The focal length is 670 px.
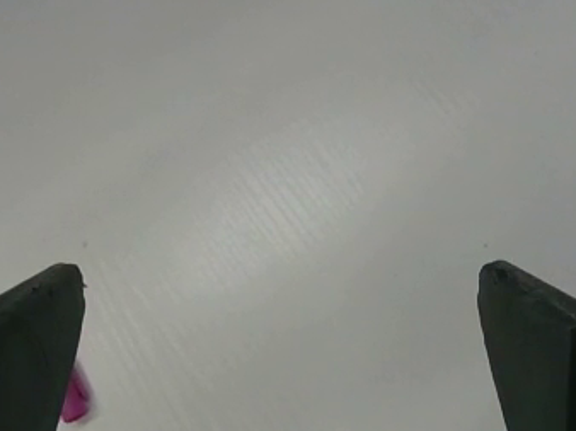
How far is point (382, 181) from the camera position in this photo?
0.322 meters

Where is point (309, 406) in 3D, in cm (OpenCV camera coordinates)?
(0.9, 8.4, 29.5)

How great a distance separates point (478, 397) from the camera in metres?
0.288

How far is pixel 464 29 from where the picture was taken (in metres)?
0.341

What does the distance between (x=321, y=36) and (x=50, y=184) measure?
159 mm

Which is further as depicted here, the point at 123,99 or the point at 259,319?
the point at 123,99

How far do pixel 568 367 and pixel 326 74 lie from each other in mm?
258

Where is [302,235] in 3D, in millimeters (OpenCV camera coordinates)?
(7, 10, 318)

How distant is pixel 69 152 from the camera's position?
1.128 ft

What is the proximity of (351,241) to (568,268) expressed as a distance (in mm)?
98

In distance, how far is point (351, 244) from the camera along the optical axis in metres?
0.314

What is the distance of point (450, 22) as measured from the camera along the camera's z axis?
343 millimetres

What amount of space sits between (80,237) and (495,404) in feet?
0.681

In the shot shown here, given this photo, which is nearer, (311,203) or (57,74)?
(311,203)

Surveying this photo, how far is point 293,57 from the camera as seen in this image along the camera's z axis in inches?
13.65

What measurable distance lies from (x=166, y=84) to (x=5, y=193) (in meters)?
0.100

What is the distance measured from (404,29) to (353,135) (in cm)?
6.4

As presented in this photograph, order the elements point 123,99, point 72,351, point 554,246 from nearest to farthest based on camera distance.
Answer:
point 72,351 < point 554,246 < point 123,99

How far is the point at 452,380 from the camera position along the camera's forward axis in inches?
11.47

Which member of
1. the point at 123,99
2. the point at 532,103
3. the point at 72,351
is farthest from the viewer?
the point at 123,99

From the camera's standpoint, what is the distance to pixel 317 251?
0.315 meters

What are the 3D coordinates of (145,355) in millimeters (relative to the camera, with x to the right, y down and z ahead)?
(-66, 64, 309)
